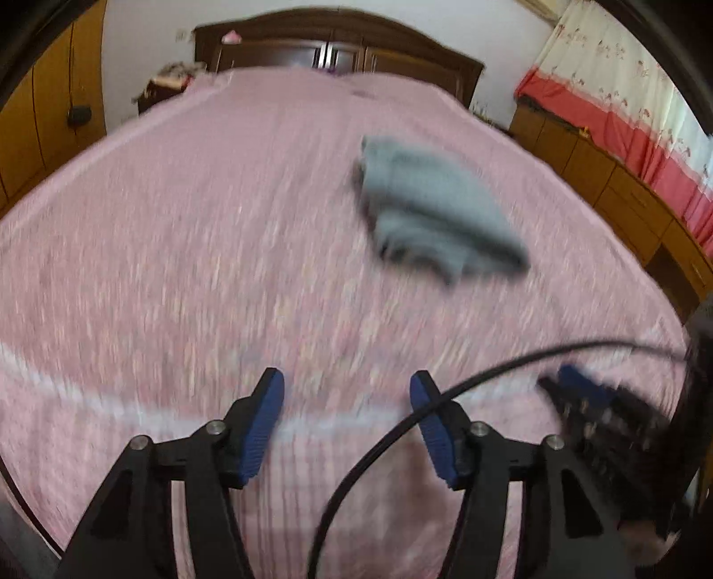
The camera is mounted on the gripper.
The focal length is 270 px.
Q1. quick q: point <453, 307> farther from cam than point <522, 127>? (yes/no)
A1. no

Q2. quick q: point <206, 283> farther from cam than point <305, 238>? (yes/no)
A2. no

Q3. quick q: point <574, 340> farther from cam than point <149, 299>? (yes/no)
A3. yes

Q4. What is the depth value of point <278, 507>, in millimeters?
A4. 100

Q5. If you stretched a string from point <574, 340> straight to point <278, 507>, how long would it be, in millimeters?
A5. 278

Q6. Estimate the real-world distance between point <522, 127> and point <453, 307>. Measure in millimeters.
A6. 2882

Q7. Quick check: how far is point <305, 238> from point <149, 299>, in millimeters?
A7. 128

